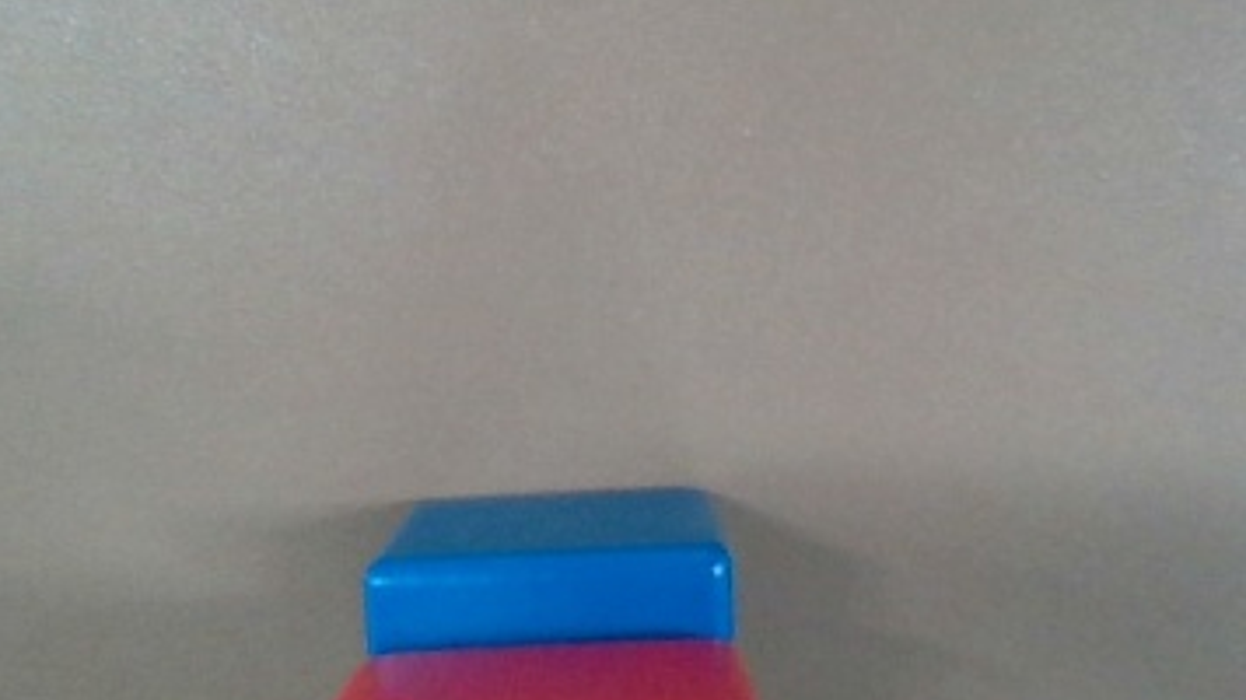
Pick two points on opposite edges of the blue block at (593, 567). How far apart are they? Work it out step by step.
Actual size ≈ 4.8 cm
Edge pixels: (370, 577), (731, 562)
Size in the image = sqrt((731 - 370)^2 + (577 - 562)^2) = 361 px
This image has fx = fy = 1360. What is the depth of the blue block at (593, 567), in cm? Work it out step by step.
Distance = focal length * actual size / size in the image = 1360 * 4.8 / 361 = 18.1 cm
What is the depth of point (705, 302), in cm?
22.6
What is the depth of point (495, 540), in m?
0.192
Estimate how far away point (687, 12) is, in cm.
22.3
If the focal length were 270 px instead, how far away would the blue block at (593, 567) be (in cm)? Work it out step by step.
Distance = focal length * actual size / size in the image = 270 * 4.8 / 361 = 3.6 cm
